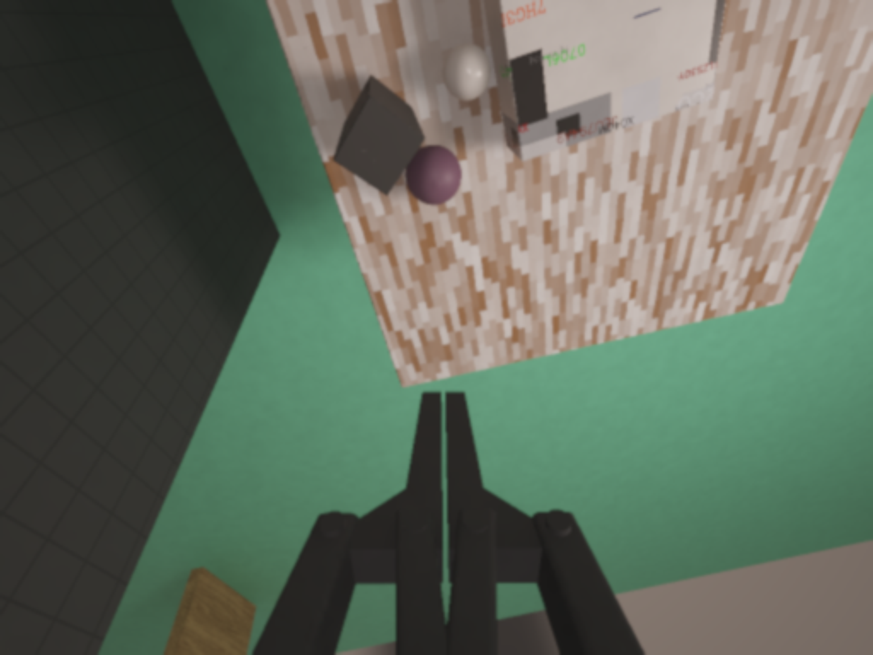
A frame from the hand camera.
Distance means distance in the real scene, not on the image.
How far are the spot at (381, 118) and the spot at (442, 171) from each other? 0.111 meters
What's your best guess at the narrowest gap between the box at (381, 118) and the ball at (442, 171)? 0.020 meters
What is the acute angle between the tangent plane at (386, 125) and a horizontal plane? 1°
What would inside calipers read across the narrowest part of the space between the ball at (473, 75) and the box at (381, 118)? 0.035 meters
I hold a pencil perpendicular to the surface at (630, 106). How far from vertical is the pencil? 0°
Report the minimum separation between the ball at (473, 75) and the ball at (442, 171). 0.042 meters
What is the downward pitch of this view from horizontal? 52°
